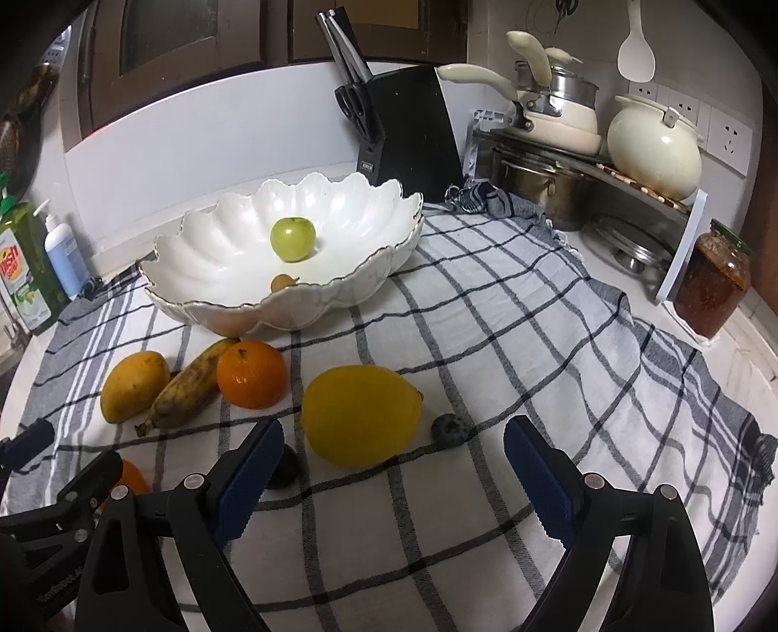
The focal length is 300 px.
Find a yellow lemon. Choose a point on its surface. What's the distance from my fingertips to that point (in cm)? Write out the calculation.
Where the fingertips would meet: at (395, 417), depth ≈ 12.9 cm
Yellow lemon: at (360, 413), depth ≈ 13.5 cm
Forward = object depth - fingertip depth = 13.5 - 12.9 = 0.6 cm
Right of the fingertips ≈ -1.6 cm
Down from the fingertips ≈ 0.0 cm
Distance = sqrt(forward^2 + right^2 + down^2) = sqrt(0.6^2 + (-1.6)^2 + 0.0^2) = 1.7 cm
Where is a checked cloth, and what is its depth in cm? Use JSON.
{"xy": [486, 316], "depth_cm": 25.5}
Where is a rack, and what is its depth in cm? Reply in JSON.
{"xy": [589, 168], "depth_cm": 29.0}
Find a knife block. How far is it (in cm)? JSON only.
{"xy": [409, 127], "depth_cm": 33.6}
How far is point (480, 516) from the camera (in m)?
0.136
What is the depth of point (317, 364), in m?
0.213
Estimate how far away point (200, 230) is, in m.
0.296
